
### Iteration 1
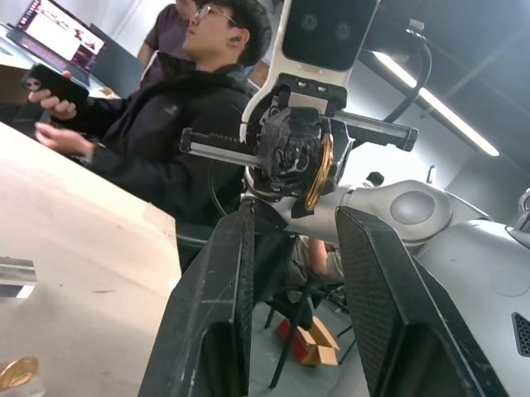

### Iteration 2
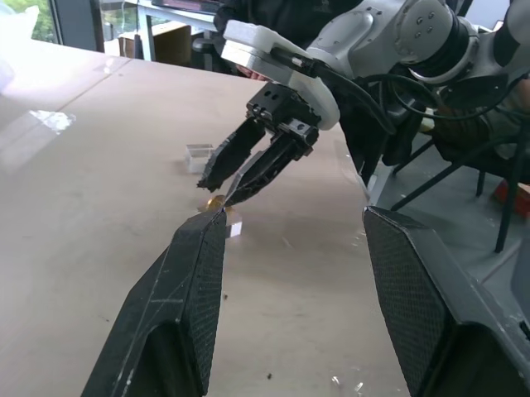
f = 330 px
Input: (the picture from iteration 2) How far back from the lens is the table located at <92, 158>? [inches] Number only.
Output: 12.9
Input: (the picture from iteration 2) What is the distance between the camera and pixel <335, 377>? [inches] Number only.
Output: 7.3
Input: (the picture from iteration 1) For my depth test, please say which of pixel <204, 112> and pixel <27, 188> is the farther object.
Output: pixel <204, 112>
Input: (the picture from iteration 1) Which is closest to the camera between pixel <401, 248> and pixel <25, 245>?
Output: pixel <401, 248>
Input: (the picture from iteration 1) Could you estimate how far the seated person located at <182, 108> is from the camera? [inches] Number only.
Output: 33.1
